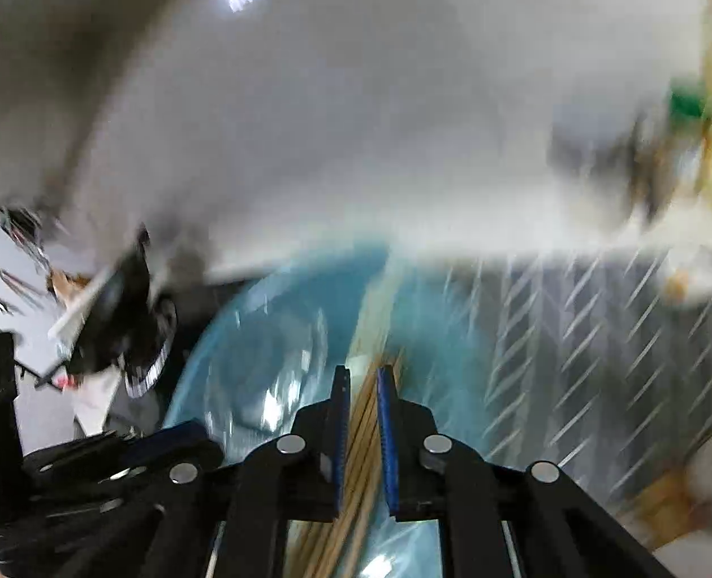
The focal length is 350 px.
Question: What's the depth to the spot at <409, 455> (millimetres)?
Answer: 76 millimetres

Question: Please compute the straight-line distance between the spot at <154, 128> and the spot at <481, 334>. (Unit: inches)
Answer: 21 inches

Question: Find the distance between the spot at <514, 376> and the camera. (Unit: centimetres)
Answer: 26 centimetres

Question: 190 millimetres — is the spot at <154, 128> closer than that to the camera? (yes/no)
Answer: no

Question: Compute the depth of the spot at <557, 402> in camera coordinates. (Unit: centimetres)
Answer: 22 centimetres

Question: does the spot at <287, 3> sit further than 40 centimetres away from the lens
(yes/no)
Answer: no

